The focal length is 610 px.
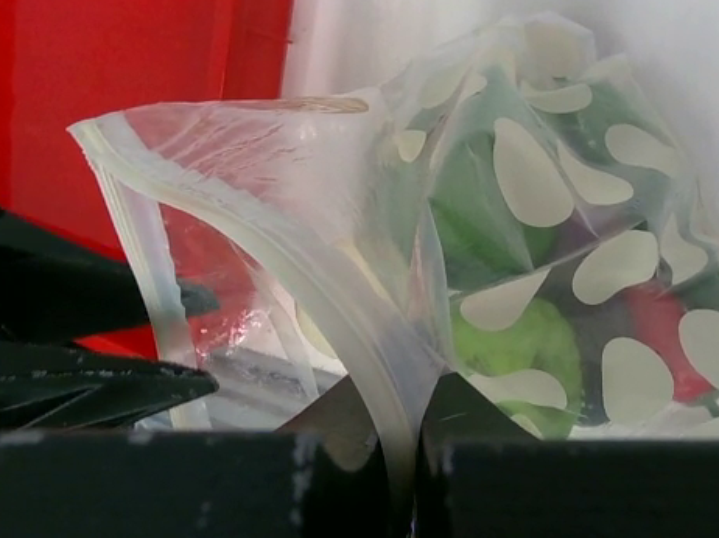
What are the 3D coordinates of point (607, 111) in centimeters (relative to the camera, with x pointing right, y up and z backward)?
(13.2, 8.4, -31.5)

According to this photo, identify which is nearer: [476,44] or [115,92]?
[476,44]

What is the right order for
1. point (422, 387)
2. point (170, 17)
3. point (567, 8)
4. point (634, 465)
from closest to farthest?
point (634, 465)
point (422, 387)
point (567, 8)
point (170, 17)

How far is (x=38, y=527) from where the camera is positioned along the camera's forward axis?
0.033m

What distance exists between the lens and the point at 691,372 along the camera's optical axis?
284 mm

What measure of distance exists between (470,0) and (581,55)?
0.081m

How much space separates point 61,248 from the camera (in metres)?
0.210

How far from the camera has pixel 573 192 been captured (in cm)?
29.6

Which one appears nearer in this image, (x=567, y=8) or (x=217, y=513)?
(x=217, y=513)

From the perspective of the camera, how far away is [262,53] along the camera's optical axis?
0.397 m

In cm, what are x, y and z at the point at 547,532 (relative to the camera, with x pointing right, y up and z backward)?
(1.0, -1.4, -3.0)

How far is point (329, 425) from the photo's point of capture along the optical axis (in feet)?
0.282

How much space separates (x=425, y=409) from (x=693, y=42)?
30.1 centimetres

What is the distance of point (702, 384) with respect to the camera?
0.284 metres

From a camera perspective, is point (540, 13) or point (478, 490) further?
point (540, 13)

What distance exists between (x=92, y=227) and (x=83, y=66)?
13.7 cm

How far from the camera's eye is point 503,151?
0.285 metres

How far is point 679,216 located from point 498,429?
0.269m

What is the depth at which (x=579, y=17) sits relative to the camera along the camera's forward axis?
0.330 metres

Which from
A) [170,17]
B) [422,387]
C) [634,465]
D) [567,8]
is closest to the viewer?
[634,465]

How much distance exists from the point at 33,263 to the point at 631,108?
284mm

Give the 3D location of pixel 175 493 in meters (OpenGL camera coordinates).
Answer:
(-0.010, -0.012, -0.034)
